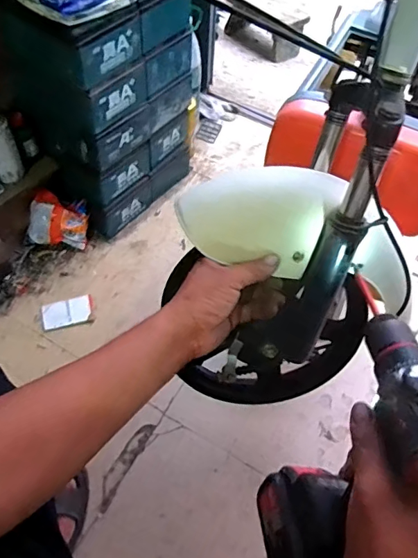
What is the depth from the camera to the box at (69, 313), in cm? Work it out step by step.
Edges: (40, 320), (93, 307)
Actual size parallel to the image plane ~ 11.3 cm
Size in pixels = sqrt((93 - 40)**2 + (320 - 307)**2) = 55 px
Focal length ~ 480 px
Depth = focal length * actual size / size in pixels = 480 * 11.3 / 55 = 98.6 cm
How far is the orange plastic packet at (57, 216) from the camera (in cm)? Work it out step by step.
Edges: (28, 220), (88, 220)
Actual size parallel to the image plane ~ 13.5 cm
Size in pixels = 88 - 28 = 60 px
Depth = focal length * actual size / size in pixels = 480 * 13.5 / 60 = 108.0 cm
